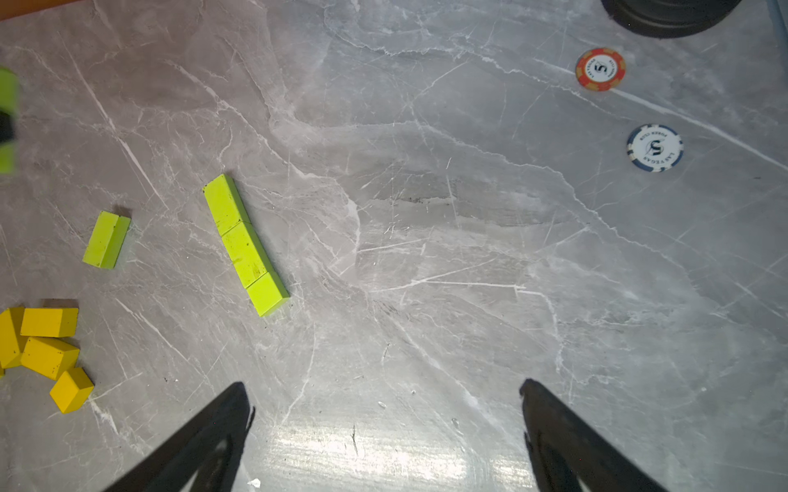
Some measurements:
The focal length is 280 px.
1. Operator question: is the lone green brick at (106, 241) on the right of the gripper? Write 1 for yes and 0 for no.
0
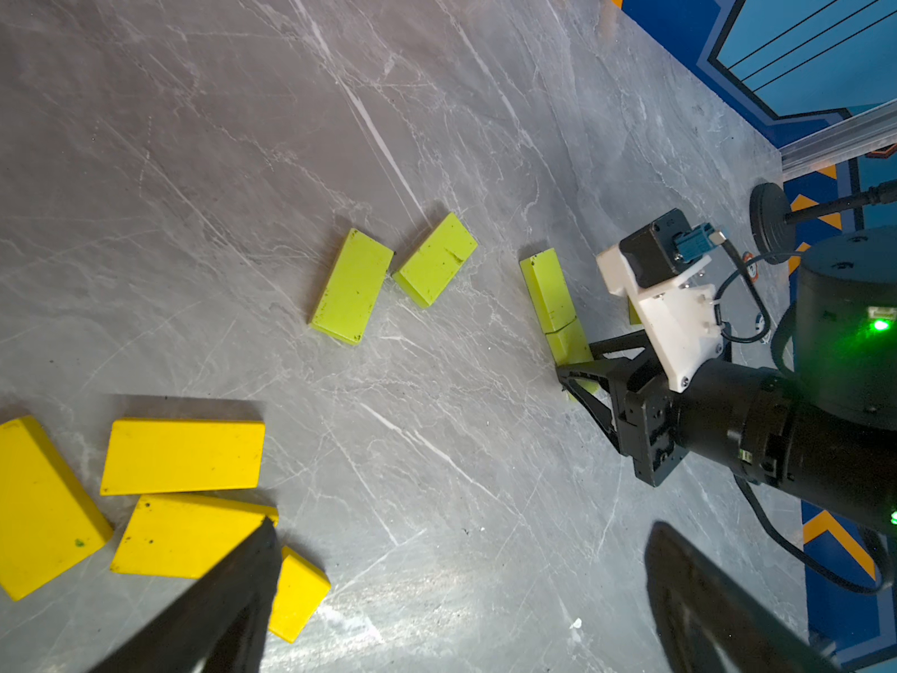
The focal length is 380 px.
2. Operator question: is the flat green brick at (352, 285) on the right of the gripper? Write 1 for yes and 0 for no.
0
